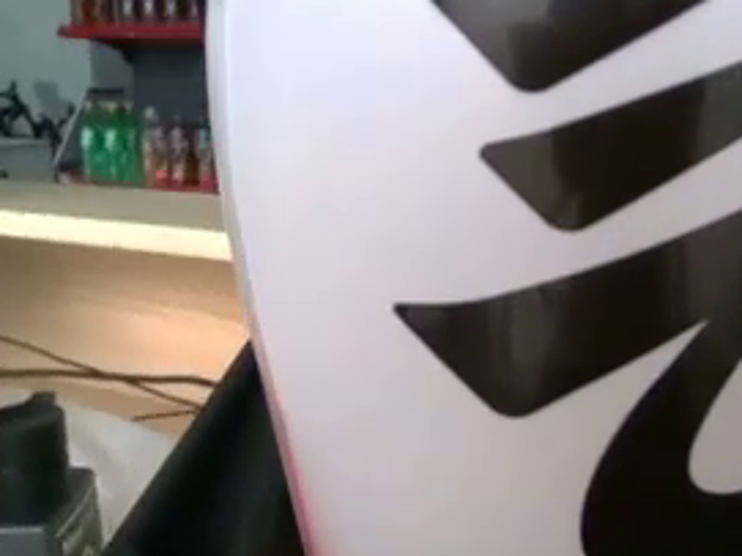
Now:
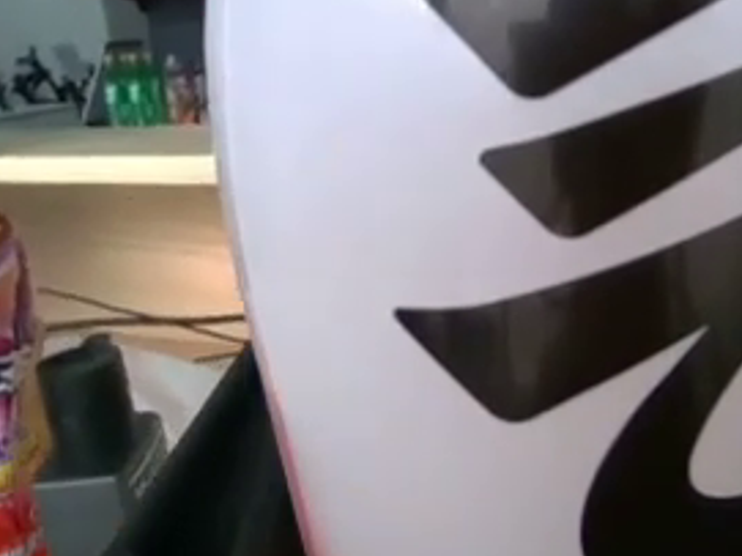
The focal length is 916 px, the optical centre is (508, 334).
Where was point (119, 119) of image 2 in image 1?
[91, 165]
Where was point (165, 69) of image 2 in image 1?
[144, 120]
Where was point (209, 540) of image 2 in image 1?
on the gripper
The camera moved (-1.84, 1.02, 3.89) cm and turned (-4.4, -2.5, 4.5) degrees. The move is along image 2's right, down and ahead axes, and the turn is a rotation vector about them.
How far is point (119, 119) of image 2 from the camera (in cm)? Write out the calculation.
In image 1: (91, 165)
Lens distortion: small
With the camera's turn undone = (91, 165) rotated by (4.4, 2.5, -4.5) degrees = (118, 127)
Disparity in y = 127 - 119 = 8 px, too small to triangulate
Depth ≈ 207.7 cm
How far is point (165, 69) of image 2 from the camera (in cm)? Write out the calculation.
In image 1: (144, 120)
Lens distortion: small
With the camera's turn undone = (144, 120) rotated by (4.4, 2.5, -4.5) degrees = (164, 77)
Disparity in y = 77 - 69 = 8 px, too small to triangulate
Depth ≈ 212.0 cm
